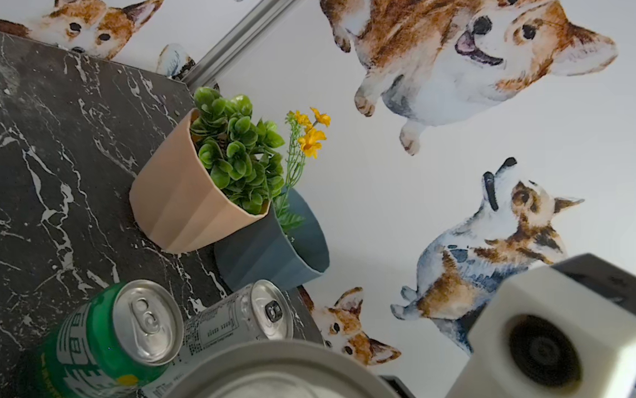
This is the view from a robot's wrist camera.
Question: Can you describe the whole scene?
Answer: A tilted view shows a black surface with white veins, holding a peach pot of green leaves, a blue-grey pot with yellow-orange flowers, and drink cans. Behind them is a pale wall covered in painted-style corgi pictures. Part of a white device with a dark round opening juts in at the lower right.

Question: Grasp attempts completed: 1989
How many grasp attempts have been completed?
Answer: 1989 grasp attempts

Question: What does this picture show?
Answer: It shows two potted artificial-looking plants and some drink cans on a dark marbled surface, in front of a wall decorated with corgis.

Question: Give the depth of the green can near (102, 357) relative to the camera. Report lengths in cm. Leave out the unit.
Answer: 20.3

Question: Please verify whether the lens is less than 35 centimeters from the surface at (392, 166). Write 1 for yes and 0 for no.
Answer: 0

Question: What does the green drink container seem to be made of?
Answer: It seems to be made of metal.

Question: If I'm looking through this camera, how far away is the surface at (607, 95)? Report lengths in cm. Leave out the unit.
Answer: 60.5

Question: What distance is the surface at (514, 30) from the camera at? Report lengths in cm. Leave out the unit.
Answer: 63.2

